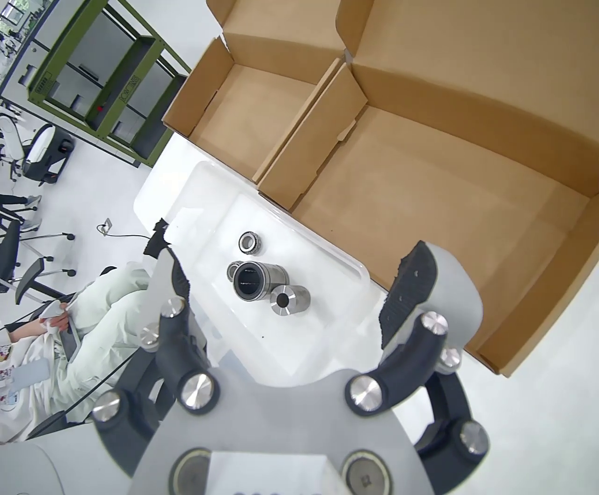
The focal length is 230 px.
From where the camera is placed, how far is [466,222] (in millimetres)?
245

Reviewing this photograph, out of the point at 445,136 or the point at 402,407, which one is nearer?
the point at 402,407

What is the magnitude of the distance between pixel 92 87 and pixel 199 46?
0.839 meters

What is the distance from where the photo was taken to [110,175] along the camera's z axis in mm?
1851

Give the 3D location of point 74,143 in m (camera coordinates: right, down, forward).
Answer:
(-2.473, -1.050, 2.408)

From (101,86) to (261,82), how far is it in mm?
1509

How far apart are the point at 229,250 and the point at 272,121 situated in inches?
9.61

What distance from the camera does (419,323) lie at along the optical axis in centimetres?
7.3

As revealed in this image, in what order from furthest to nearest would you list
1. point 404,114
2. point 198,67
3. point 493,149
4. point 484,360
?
point 198,67 > point 404,114 > point 493,149 > point 484,360

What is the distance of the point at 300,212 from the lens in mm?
342

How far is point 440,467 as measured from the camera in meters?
0.053

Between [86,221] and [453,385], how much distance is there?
2574 millimetres

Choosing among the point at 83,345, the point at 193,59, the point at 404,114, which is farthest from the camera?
the point at 193,59

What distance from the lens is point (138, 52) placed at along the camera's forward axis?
116.9cm

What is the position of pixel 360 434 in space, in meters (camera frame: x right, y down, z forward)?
(0.016, 0.047, 0.050)

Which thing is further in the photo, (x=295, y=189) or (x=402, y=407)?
(x=295, y=189)

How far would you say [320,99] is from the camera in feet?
0.941

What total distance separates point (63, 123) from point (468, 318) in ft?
6.483

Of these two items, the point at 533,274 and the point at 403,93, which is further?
the point at 403,93

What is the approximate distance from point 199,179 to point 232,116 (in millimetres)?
196

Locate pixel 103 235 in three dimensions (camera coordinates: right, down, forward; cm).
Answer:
(-145.2, -0.3, 168.1)

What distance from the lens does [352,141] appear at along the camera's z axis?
0.326m

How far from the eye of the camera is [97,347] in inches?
24.52
